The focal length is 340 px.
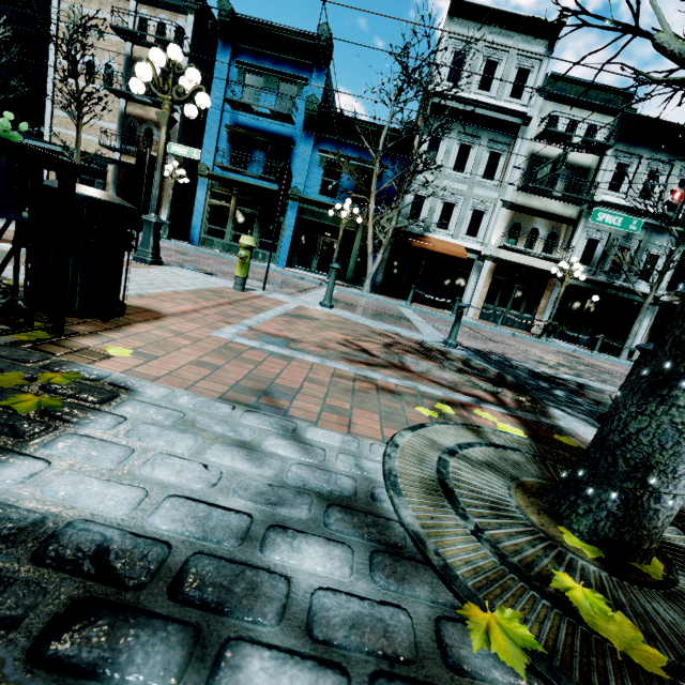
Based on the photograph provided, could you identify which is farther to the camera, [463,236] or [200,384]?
[463,236]

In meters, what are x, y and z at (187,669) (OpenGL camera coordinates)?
(-0.31, -0.66, -0.69)

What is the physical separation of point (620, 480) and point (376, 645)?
3.90 ft

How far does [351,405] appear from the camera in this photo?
2.32 meters

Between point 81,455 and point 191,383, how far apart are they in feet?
2.73

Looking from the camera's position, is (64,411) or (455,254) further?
(455,254)

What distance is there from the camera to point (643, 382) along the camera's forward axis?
4.66 ft

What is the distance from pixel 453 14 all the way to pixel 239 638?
23445 mm

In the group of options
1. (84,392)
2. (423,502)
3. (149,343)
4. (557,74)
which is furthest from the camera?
(557,74)

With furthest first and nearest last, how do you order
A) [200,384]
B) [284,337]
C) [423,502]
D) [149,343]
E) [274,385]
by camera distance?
[284,337] > [149,343] > [274,385] > [200,384] > [423,502]

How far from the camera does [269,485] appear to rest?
4.21ft

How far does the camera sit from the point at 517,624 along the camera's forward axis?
96cm

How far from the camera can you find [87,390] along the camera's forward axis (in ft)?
5.28

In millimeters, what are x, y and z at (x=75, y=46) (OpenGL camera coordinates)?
(-10672, 11827, -13688)

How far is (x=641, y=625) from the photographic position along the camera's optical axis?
3.51ft

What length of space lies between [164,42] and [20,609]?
76.5ft

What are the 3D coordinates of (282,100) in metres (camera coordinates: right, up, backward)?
(-3.12, 12.51, -17.67)

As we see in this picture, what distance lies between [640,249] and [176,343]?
2301 centimetres

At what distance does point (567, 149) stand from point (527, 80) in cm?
1231

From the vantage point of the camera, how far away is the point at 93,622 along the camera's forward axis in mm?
725

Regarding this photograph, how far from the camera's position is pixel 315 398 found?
2252 millimetres

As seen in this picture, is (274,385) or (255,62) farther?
(255,62)

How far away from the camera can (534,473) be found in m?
1.92
